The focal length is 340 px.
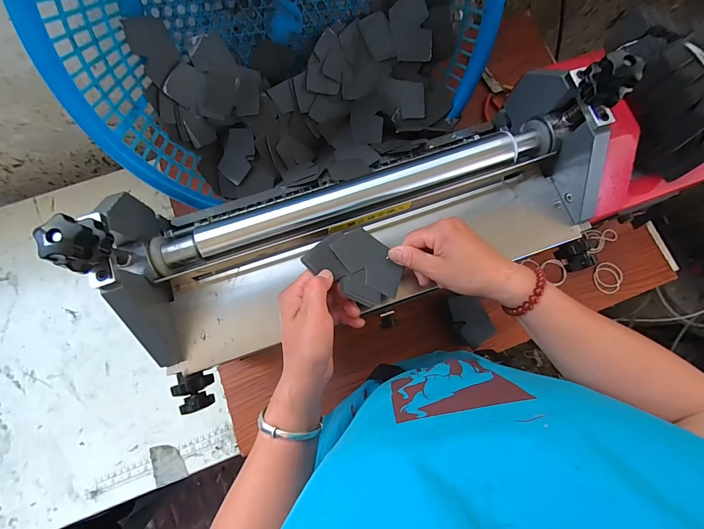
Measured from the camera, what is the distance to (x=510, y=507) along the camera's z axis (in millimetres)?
163

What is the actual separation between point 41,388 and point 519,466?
701 mm

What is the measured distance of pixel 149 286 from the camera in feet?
1.183

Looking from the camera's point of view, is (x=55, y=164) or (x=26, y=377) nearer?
(x=26, y=377)

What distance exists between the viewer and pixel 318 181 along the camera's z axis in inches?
18.81

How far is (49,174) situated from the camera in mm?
679

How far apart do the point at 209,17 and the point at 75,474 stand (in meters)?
0.699

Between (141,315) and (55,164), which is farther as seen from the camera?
(55,164)

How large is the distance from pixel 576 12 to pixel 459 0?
0.647 m

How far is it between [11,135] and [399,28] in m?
0.664

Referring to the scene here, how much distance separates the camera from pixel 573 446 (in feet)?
0.592

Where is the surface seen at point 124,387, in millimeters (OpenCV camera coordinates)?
(-371, 199, 552)

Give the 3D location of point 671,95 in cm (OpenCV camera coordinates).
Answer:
(33.9, -18.0, 36.0)

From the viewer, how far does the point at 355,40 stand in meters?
0.510

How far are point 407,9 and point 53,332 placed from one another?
2.478 ft

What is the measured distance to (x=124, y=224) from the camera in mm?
354

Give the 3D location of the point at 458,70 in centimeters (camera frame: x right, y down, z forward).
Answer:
(16.1, -29.5, 51.6)

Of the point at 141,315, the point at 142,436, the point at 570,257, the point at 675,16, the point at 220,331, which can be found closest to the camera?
the point at 141,315

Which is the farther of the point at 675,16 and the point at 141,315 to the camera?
the point at 675,16

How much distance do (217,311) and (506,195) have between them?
381 millimetres

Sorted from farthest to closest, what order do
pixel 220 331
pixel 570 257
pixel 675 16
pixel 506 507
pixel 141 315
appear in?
pixel 675 16
pixel 570 257
pixel 220 331
pixel 141 315
pixel 506 507

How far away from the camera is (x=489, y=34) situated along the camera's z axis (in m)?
0.465

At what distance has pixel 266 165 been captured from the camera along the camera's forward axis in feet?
1.750
